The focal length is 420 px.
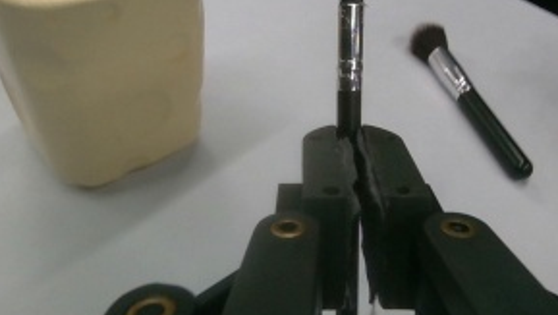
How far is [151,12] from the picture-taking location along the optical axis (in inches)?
6.62

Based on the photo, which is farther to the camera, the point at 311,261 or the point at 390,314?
the point at 390,314

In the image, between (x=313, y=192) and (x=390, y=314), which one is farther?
(x=390, y=314)

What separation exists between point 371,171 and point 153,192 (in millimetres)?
172

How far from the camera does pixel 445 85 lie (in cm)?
32.9

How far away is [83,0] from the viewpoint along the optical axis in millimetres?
148

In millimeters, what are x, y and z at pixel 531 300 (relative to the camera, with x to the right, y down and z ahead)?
(33, 19, 53)

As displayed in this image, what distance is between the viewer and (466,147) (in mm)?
290

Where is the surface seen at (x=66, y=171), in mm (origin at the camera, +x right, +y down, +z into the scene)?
(-102, 6, 211)

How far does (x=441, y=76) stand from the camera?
330 millimetres

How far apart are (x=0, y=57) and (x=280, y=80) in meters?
0.176

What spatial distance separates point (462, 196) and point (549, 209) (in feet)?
0.202

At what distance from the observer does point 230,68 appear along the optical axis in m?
0.310

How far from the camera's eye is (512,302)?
0.174ft

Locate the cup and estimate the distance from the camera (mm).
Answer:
(93, 49), 162 mm

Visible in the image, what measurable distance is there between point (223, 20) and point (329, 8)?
0.352 ft

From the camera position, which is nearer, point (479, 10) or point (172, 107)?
point (172, 107)

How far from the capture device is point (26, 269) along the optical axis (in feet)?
0.641
